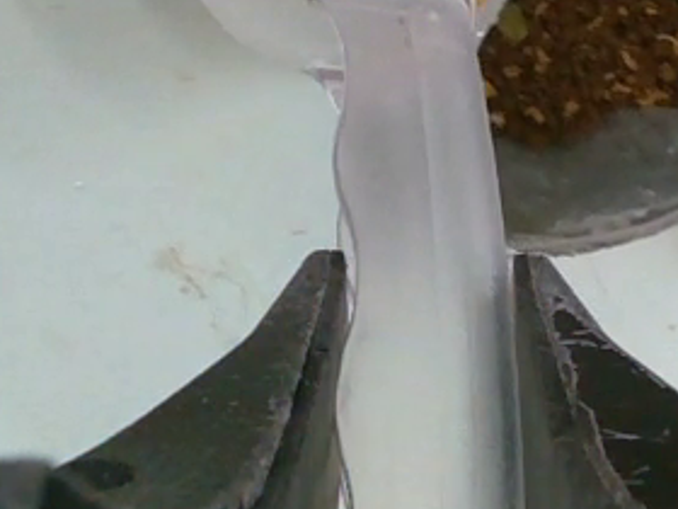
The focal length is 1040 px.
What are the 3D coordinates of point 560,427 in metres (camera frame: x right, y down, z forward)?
(0.019, 0.015, 0.089)

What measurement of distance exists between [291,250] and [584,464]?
35.4cm

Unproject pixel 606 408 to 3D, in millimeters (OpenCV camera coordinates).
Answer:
(23, 13, 88)

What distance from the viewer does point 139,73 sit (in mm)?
398

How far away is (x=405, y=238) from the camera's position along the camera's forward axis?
134mm

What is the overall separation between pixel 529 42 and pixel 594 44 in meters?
0.027

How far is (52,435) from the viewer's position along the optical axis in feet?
1.237

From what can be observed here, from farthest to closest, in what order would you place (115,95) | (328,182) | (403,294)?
1. (328,182)
2. (115,95)
3. (403,294)

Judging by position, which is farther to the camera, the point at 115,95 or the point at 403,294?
the point at 115,95

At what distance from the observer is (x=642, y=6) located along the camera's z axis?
1.334 ft

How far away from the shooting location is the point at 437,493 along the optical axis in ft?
0.394

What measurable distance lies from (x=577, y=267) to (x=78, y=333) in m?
0.247

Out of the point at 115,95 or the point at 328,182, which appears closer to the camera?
the point at 115,95

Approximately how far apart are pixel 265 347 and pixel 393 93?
49mm

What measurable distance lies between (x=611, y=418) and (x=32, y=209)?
0.319 m

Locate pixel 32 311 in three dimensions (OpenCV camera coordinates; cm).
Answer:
(-10.3, 1.8, 37.5)

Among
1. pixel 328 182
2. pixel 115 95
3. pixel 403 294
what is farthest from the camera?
pixel 328 182

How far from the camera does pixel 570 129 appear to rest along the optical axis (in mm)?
412

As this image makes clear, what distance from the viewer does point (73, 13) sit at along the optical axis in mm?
387

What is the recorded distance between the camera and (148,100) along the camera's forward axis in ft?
1.312

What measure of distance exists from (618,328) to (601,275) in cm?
2.9

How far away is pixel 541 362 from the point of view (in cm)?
10.6
